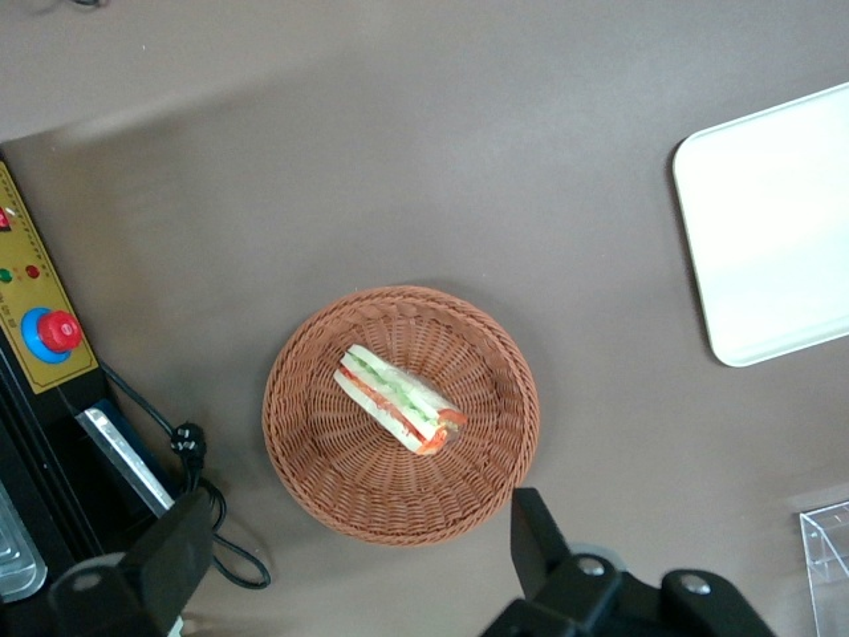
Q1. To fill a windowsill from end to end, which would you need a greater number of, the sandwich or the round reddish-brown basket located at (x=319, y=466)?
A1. the sandwich

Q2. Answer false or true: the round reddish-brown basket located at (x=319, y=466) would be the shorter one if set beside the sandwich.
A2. false

